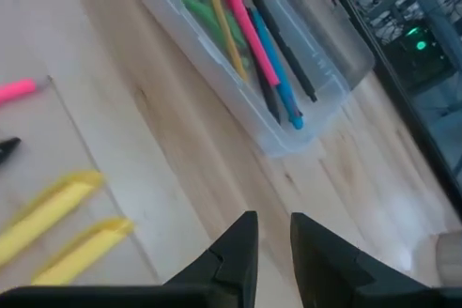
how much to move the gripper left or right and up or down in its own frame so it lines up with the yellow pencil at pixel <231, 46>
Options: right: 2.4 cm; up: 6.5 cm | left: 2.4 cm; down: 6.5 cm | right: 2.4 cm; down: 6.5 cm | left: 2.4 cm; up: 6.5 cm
left: 2.4 cm; up: 6.5 cm

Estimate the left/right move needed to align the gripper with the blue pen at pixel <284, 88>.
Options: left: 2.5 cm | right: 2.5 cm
right: 2.5 cm

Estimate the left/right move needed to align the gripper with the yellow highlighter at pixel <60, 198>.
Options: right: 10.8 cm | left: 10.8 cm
left: 10.8 cm

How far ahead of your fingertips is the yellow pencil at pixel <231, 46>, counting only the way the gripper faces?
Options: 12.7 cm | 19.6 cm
19.6 cm

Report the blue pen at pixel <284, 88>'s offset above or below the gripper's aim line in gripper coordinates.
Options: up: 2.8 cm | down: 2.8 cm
up: 2.8 cm

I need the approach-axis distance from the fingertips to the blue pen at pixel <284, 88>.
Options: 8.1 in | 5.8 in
8.1 in

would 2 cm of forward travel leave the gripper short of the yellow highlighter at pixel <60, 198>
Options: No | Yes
Yes

